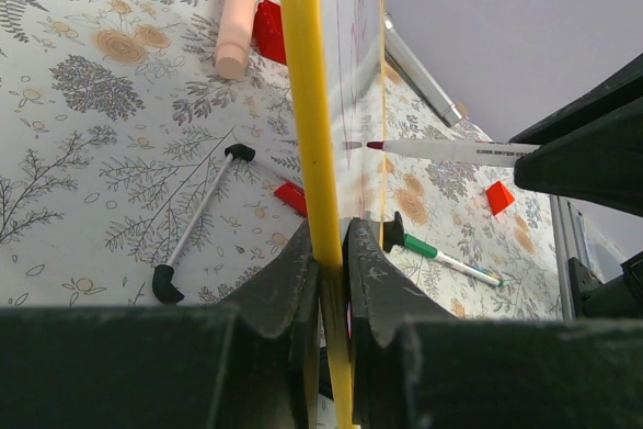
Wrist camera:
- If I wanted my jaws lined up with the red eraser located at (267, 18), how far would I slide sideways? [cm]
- left 7.6 centimeters
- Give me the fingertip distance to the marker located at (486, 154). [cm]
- ~7.9 centimeters
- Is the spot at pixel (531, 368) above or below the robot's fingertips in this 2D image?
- below
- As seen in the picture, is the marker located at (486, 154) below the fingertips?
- no
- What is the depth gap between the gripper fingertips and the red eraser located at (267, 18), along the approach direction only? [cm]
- ~37.1 centimeters
